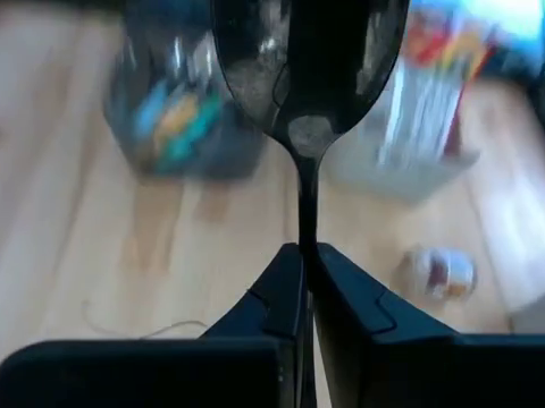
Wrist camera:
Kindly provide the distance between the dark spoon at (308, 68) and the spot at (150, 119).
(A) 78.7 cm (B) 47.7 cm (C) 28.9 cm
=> C
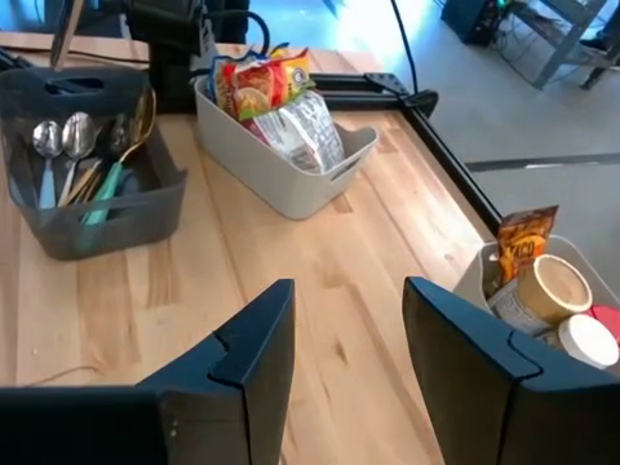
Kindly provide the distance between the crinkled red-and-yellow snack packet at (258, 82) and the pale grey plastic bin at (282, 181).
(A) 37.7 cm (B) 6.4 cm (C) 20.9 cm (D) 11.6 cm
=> D
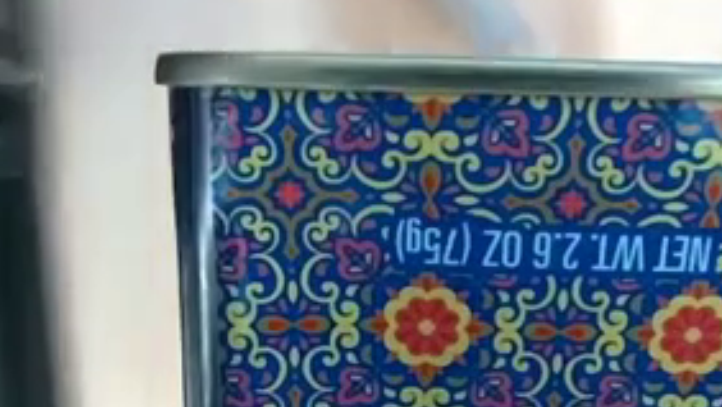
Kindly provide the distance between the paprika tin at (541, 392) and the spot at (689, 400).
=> 1.2 cm
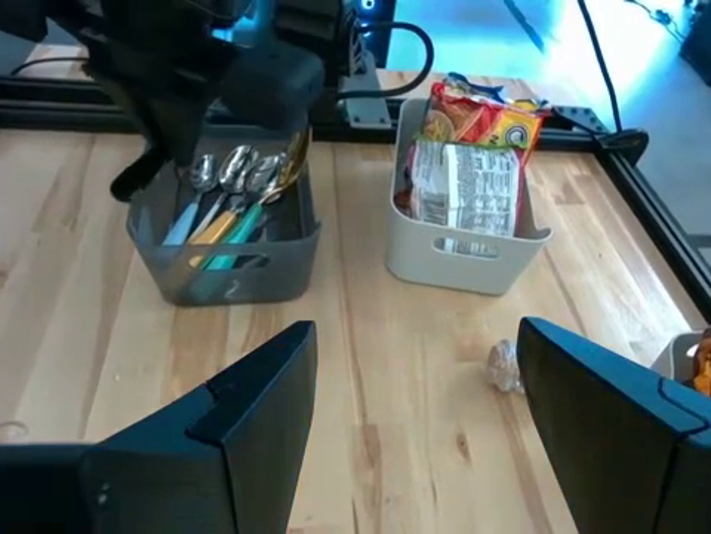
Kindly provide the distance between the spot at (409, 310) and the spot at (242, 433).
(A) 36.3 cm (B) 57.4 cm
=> A
